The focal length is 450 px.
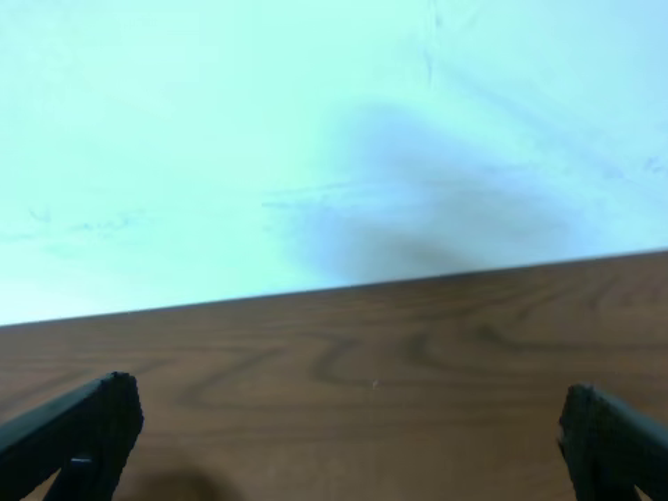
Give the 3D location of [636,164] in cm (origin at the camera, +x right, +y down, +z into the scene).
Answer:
(26.0, -7.3, 37.7)

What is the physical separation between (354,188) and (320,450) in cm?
23.3

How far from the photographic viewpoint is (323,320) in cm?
47.9

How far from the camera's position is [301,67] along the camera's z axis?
291mm

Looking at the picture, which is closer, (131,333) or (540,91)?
(540,91)

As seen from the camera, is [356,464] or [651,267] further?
[651,267]

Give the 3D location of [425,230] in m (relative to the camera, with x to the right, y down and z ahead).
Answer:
(0.087, -0.019, 0.428)

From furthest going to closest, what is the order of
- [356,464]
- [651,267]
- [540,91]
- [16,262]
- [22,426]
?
[651,267]
[16,262]
[356,464]
[540,91]
[22,426]

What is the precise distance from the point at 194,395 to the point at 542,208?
378 millimetres

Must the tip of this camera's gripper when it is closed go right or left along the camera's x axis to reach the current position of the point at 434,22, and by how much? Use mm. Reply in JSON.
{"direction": "right", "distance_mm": 59}

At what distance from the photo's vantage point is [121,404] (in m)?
0.093

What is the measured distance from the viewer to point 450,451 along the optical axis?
38.9 cm

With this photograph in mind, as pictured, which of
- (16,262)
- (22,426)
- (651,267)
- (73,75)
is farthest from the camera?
(651,267)

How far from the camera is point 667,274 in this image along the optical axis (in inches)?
18.35

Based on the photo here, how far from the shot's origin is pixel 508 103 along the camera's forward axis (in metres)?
0.321

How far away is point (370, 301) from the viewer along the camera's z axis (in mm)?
487

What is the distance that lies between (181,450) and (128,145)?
273 mm

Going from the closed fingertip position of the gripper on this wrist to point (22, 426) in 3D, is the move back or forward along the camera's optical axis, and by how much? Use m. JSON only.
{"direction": "back", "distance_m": 0.023}

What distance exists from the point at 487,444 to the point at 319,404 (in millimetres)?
154

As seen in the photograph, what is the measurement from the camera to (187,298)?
492 mm

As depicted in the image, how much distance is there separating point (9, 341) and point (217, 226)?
0.301m

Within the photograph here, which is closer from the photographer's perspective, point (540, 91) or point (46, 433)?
point (46, 433)

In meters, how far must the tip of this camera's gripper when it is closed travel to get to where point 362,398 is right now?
0.348

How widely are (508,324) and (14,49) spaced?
45.4cm

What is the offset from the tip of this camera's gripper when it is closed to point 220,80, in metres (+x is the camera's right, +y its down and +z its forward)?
(-0.076, -0.145, 0.199)

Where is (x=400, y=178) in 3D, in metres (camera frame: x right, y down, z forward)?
(0.055, -0.059, 0.374)

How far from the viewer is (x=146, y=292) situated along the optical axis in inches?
18.77
